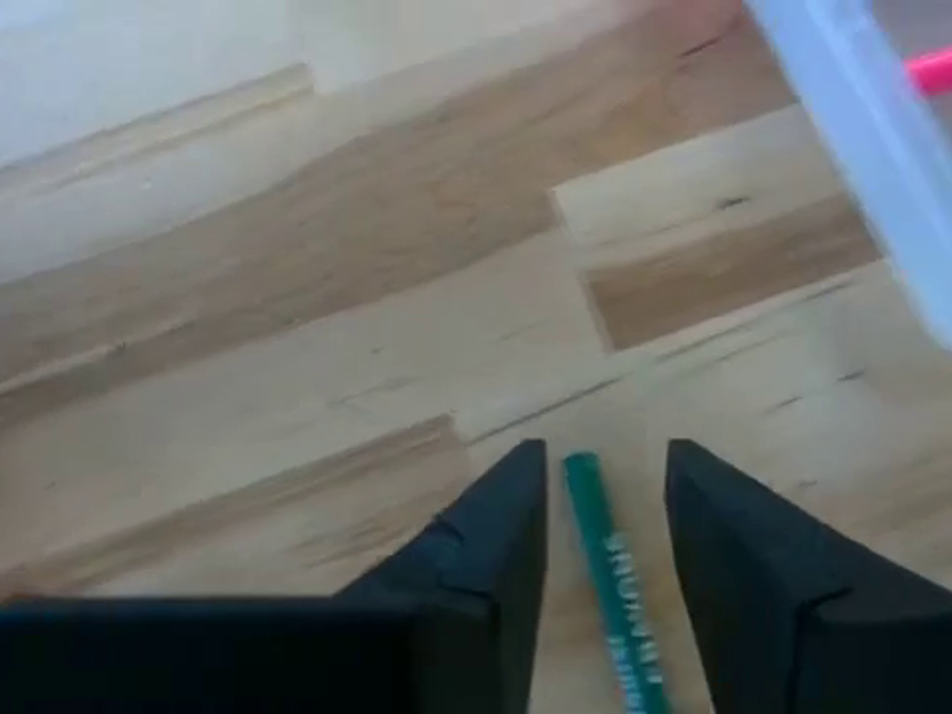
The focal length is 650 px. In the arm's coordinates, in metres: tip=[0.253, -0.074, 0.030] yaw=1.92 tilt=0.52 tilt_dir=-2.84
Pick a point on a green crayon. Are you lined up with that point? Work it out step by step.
Green crayon: at (607, 566)
Going straight down, the gripper lands at: (594, 474)
Gap right in the image ≈ 0.003 m
Gap up in the image ≈ -0.021 m
Image right, in the arm's axes = (cos(yaw), sin(yaw)) = (cos(1.92), sin(1.92)) = (-0.342, 0.940)
Image up, in the arm's axes = (-sin(yaw), cos(yaw)) = (-0.940, -0.342)
Move = gap right * image right + gap up * image up = 0.003 * (-0.342, 0.940) + (-0.021) * (-0.940, -0.342) = (0.019, 0.010) m
New position = tip + move = (0.253, -0.074) + (0.019, 0.010) = (0.272, -0.064) m
Length of the move = sqrt(0.019^2 + 0.010^2) = 0.021 m
Lined up (within 0.02 m)? 0.021 >= 0.02, so no
